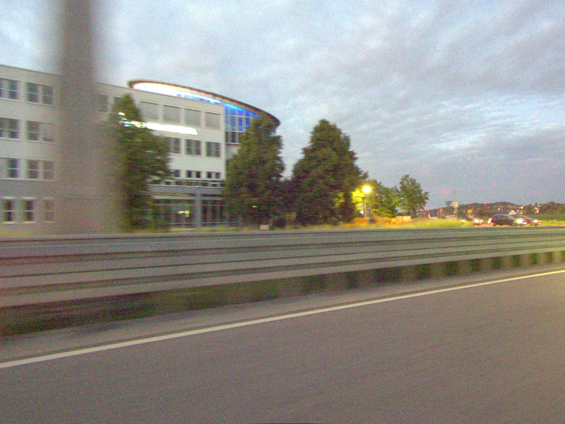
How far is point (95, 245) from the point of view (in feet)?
14.7

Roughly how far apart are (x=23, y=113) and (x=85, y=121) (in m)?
37.8

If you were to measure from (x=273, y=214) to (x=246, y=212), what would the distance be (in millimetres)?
9172

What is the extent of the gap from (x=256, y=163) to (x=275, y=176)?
2273mm

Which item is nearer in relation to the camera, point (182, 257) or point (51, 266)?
point (51, 266)

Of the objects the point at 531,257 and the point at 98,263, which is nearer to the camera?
the point at 98,263

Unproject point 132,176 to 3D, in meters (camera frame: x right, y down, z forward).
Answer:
(-10.15, -2.32, 23.93)

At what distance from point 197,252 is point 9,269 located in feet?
6.87

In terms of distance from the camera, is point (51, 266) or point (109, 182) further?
point (109, 182)

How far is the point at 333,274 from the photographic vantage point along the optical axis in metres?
6.32

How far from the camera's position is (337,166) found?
35563mm

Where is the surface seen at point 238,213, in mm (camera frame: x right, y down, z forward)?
(-4733, 110, 37424)

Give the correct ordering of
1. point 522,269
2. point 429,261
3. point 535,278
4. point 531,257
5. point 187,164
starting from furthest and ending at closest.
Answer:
1. point 187,164
2. point 531,257
3. point 522,269
4. point 535,278
5. point 429,261

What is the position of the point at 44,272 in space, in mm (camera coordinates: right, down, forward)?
(-2717, 669, 4053)

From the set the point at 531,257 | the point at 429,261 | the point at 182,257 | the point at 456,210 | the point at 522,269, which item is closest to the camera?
the point at 182,257

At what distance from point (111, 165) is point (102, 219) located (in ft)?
2.58

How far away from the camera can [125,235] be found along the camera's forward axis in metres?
4.69

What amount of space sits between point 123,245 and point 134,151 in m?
22.1

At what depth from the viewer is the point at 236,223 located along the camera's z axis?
42.5 metres

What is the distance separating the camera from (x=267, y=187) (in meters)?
34.8

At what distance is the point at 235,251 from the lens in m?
5.28

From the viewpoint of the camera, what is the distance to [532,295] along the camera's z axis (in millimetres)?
6315

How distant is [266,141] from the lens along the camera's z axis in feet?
119
